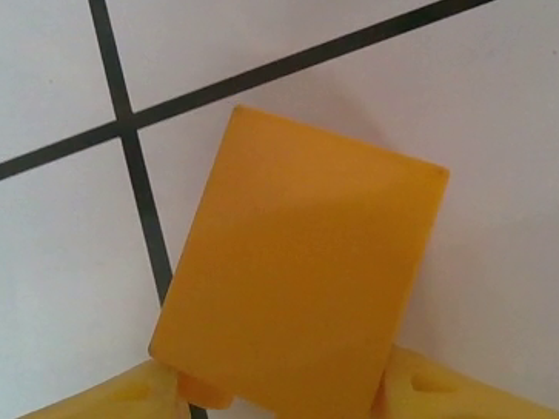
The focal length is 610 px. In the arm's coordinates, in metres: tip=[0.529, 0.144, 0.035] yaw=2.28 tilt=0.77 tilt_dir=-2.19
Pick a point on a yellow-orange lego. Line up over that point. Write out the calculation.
Yellow-orange lego: at (299, 264)
Spot straight below the gripper: (277, 394)
Gap right in the image ≈ 0.006 m
Gap up in the image ≈ 0.018 m
Image right, in the arm's axes = (cos(yaw), sin(yaw)) = (cos(2.28), sin(2.28)) = (-0.651, 0.759)
Image up, in the arm's axes = (-sin(yaw), cos(yaw)) = (-0.759, -0.651)
Move = gap right × image right + gap up × image up = 0.006 × (-0.651, 0.759) + 0.018 × (-0.759, -0.651) = (-0.018, -0.007) m
Goal = tip + move = (0.529, 0.144) + (-0.018, -0.007) = (0.511, 0.137) m
Distance to move = √((-0.018)² + (-0.007)²) = 0.019 m
Lined up to begin with (within 0.02 m)? 0.019 < 0.02, so yes
